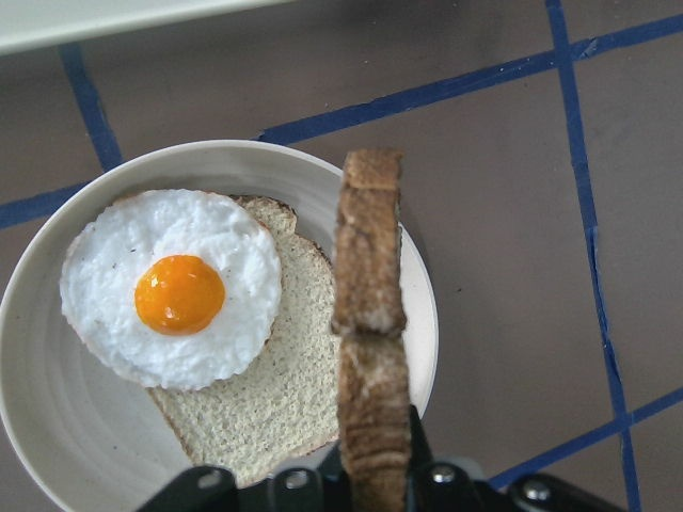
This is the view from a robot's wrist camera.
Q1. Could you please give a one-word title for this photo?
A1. Breakfast

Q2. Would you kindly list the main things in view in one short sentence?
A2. There is a fried egg, two slices of bread, a round plate, a gripper, blue tape lines and part of a white object at the top.

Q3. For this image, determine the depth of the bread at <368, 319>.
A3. roughly 11.4cm

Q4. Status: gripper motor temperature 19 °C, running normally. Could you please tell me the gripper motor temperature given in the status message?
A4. 19 °C

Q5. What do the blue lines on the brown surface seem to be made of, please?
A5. They seem to be made of strips of adhesive tape.

